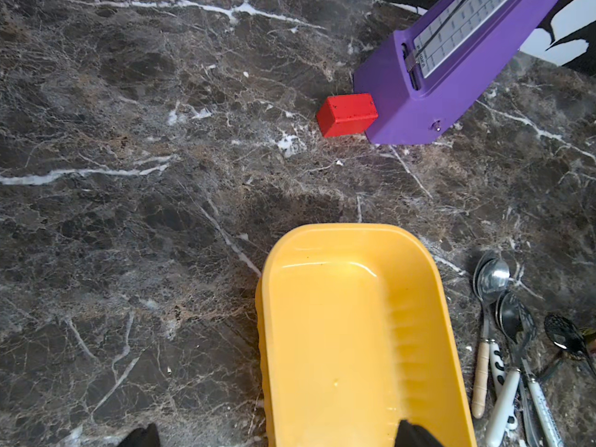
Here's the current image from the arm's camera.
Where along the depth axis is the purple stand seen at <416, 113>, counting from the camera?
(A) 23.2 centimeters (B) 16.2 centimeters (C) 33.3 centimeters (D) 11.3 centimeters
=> (C) 33.3 centimeters
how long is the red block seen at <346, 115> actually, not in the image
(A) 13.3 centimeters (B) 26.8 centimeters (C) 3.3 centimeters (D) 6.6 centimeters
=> (D) 6.6 centimeters
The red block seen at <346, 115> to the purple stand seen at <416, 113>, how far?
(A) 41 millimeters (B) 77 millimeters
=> (B) 77 millimeters
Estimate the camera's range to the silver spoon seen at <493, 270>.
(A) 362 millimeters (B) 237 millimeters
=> (A) 362 millimeters
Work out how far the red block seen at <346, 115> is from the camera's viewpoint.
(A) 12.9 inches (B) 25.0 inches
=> (A) 12.9 inches
